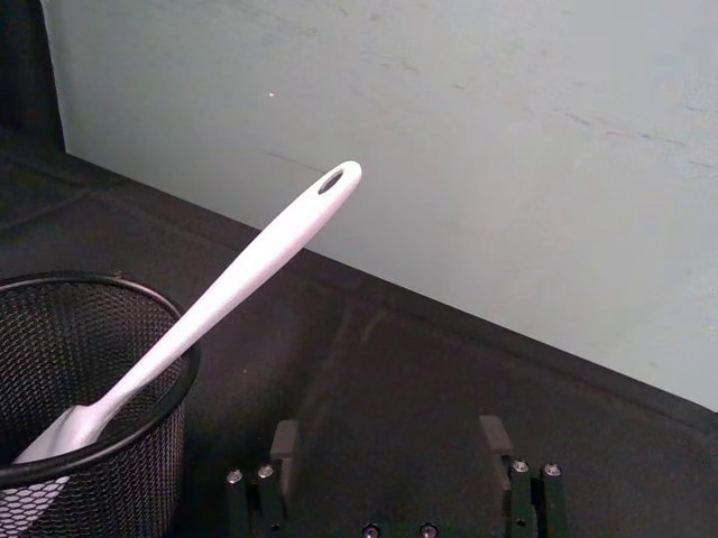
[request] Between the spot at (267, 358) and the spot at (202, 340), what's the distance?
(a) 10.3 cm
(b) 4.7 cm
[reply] b
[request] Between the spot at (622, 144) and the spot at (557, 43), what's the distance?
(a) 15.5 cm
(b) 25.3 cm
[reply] a
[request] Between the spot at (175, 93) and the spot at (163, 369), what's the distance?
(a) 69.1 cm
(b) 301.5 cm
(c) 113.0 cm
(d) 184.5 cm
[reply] a
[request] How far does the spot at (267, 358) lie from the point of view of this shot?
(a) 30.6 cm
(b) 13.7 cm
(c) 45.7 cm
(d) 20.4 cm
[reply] a
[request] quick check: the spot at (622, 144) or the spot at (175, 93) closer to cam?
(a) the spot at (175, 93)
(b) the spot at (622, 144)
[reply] b
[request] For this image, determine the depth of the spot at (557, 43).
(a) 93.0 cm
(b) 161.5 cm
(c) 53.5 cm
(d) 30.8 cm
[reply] c
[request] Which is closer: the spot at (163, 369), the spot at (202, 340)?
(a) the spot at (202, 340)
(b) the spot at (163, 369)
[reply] b
